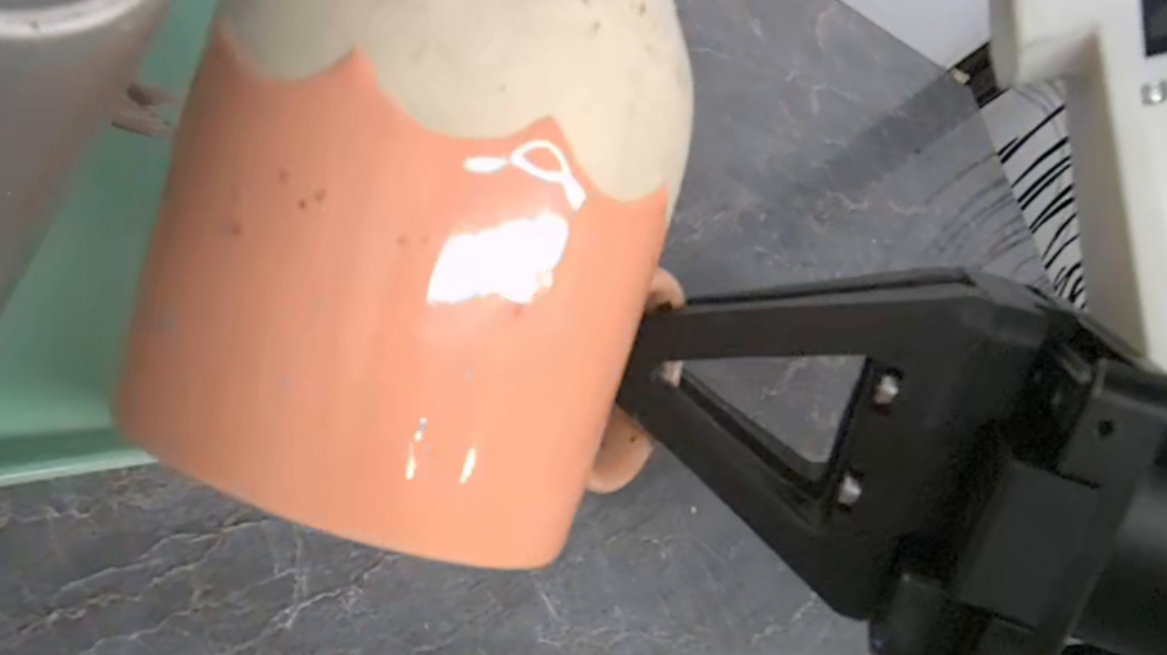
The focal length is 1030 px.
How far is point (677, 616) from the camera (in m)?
0.33
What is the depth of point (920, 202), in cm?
61.5
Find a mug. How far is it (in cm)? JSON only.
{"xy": [429, 151], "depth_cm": 16.2}
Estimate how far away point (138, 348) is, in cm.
18.6
